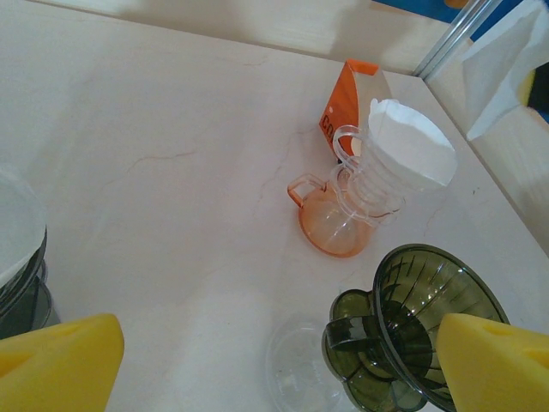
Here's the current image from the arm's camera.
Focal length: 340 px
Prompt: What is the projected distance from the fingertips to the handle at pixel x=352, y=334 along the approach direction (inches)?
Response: ~2.9 in.

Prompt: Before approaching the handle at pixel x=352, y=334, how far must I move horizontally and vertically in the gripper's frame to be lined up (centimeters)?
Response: Right 4.2 cm, down 7.9 cm.

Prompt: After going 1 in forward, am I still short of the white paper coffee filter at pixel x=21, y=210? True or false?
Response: True.

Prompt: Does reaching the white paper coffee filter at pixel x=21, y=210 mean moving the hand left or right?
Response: Left.

